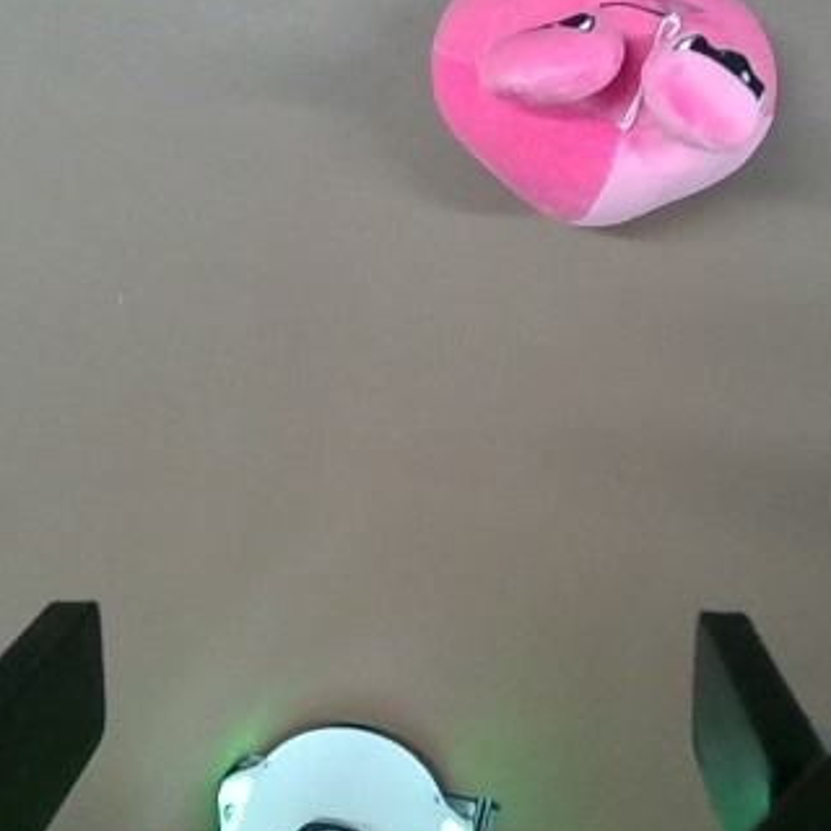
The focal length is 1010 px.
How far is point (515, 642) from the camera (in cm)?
68.4
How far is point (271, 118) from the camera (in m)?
0.63
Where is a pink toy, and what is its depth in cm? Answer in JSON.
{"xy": [601, 74], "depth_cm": 41.6}
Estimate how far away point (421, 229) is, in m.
0.63
